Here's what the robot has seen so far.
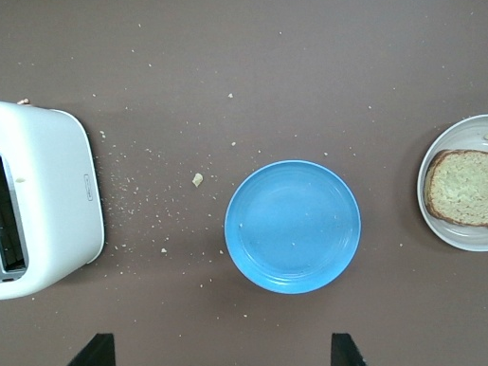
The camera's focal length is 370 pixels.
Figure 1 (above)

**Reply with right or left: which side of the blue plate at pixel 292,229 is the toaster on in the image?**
left

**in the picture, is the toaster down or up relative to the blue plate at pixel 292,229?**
up

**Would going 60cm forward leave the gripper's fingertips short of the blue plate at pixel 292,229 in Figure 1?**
No.

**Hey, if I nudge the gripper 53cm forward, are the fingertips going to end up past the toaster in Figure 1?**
Yes.

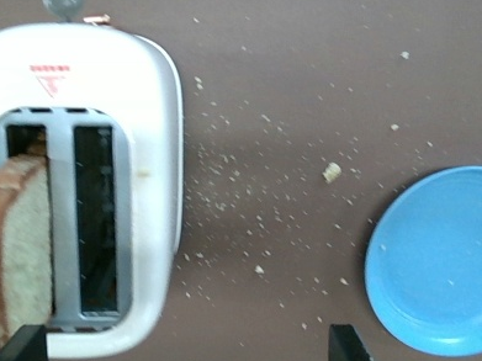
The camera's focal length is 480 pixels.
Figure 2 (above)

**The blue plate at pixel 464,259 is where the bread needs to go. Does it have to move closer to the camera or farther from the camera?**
farther

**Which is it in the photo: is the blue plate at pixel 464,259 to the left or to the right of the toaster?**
right

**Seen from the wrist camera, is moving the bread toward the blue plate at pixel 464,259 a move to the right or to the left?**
right

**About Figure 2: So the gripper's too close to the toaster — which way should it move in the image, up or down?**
down

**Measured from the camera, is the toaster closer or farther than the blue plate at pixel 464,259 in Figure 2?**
closer

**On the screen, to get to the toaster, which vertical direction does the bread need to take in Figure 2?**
up

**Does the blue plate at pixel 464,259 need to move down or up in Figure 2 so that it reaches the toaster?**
up

